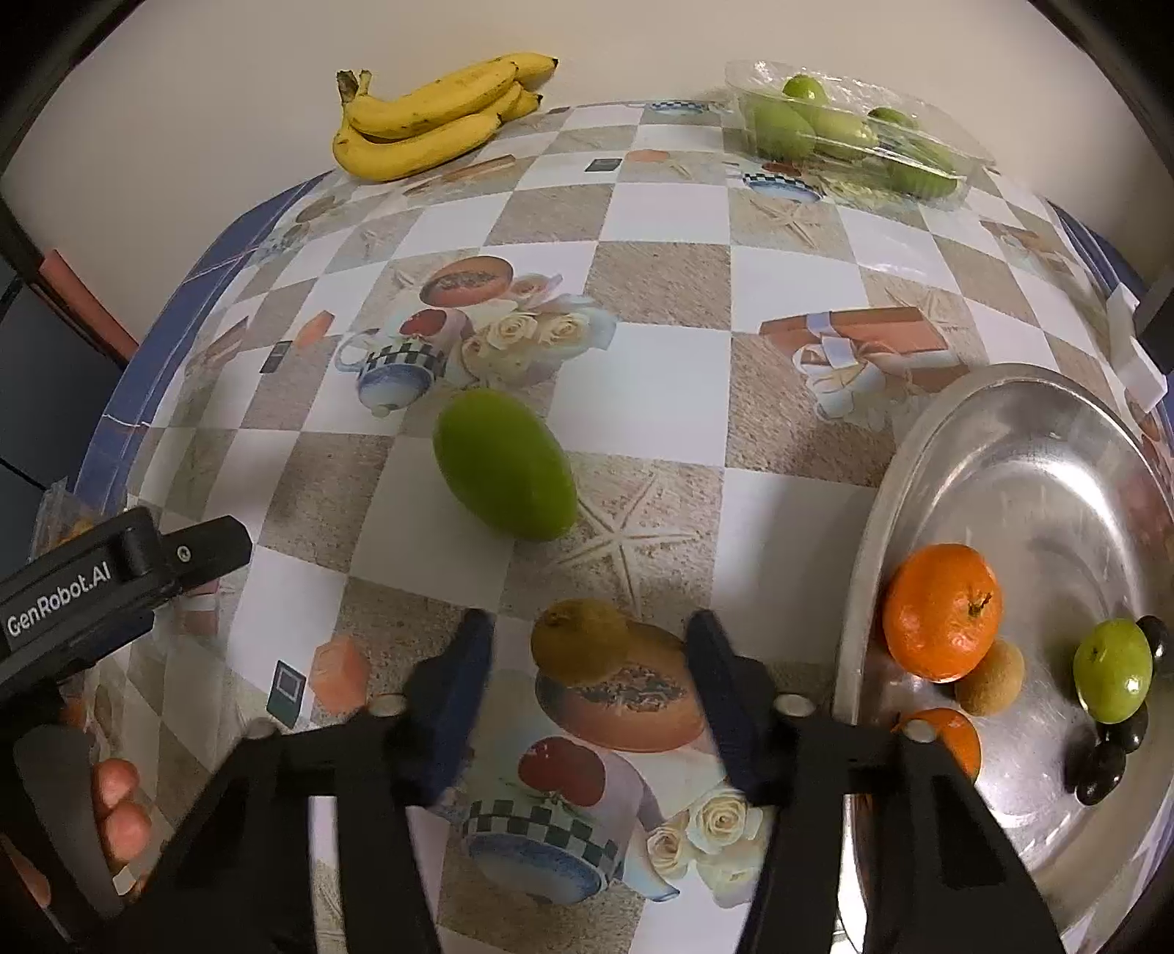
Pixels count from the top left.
[request] The green fruit at pixel (499,459) — how wide is it in reality?
[reply] 3.4 centimetres
[request] Would you mind estimating how wide the small brown fruit at pixel (580,637) is?
[reply] 2.6 centimetres
[request] What's the end-to-end length of the green fruit at pixel (499,459)?
[reply] 5.6 centimetres
[request] Tell me how far it is between the green fruit at pixel (499,459) and the small brown fruit at pixel (580,637).
[reply] 5.5 centimetres
